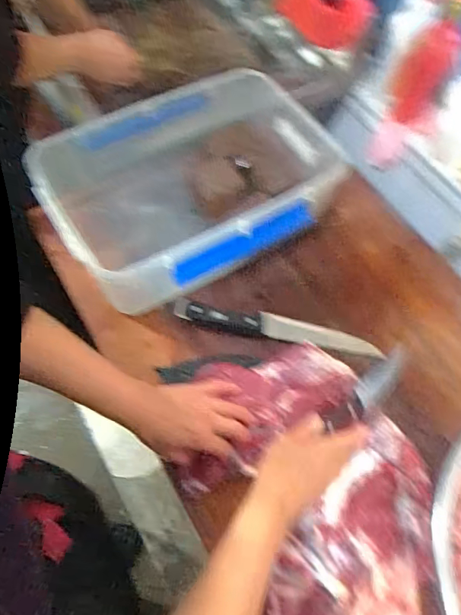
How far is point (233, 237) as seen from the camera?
66.3 centimetres

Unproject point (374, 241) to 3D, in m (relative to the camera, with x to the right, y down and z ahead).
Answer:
(0.245, -0.112, 0.808)

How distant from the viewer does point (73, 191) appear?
2.580 ft

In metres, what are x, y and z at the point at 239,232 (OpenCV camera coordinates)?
(0.012, -0.104, 0.662)

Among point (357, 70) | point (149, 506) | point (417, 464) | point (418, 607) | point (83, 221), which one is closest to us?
point (418, 607)

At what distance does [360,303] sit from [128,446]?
83.3cm

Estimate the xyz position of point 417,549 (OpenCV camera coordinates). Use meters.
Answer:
(0.222, 0.288, 0.565)

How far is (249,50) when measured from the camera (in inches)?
44.82

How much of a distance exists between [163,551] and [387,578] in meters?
0.79

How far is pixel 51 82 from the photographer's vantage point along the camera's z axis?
34.14 inches

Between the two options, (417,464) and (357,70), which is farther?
(357,70)

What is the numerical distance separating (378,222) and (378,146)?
0.31 meters

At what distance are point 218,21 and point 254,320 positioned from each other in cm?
82.1

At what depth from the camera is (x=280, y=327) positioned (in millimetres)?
708

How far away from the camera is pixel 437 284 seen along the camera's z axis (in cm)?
78.2

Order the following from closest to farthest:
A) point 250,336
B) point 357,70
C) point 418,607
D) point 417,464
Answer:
1. point 418,607
2. point 417,464
3. point 250,336
4. point 357,70

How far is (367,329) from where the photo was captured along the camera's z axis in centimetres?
74.5

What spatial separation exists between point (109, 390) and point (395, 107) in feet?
2.78

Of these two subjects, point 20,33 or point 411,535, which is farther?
point 20,33

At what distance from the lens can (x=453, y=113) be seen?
36.34 inches

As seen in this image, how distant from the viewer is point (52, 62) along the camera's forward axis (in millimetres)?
816

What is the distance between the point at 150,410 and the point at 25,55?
0.66 metres

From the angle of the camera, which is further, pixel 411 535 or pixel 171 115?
pixel 171 115
